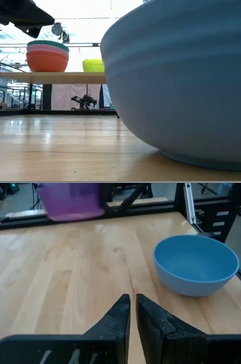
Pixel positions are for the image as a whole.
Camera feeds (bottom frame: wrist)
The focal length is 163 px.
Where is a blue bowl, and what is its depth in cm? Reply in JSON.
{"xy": [196, 264], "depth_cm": 35.6}
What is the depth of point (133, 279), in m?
0.365
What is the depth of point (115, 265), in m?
0.407
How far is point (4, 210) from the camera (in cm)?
313.8
